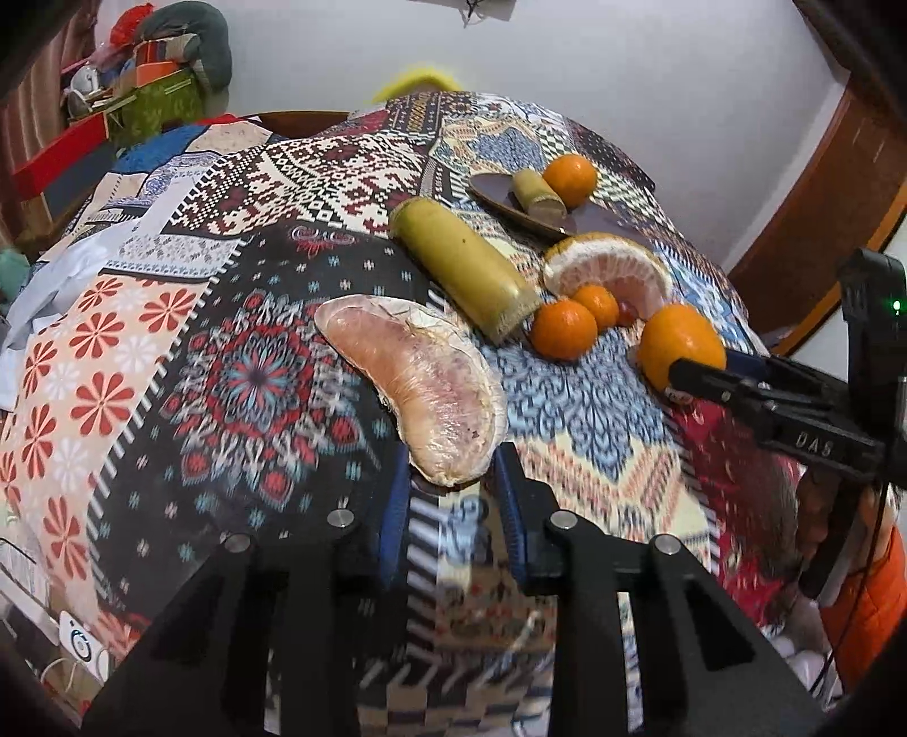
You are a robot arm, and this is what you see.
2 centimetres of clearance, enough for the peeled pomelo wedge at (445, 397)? no
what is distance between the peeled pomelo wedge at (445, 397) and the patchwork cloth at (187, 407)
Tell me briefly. roughly 11.6 centimetres
